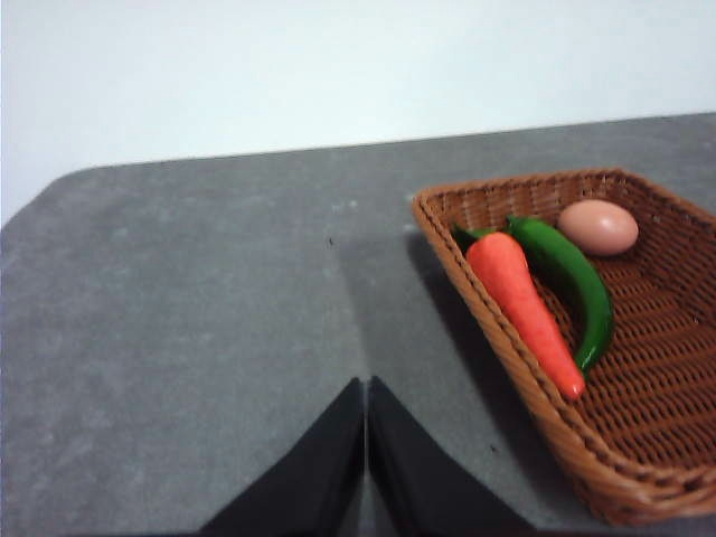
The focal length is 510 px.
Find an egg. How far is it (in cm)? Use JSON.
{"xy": [597, 226], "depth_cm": 39.3}
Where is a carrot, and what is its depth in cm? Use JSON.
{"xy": [520, 304], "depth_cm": 31.6}
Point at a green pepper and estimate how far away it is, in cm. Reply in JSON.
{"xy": [573, 282], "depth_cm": 34.5}
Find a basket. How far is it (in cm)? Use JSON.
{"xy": [492, 336], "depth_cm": 26.1}
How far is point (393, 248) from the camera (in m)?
0.474
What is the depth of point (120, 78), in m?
0.670
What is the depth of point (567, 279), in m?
0.351
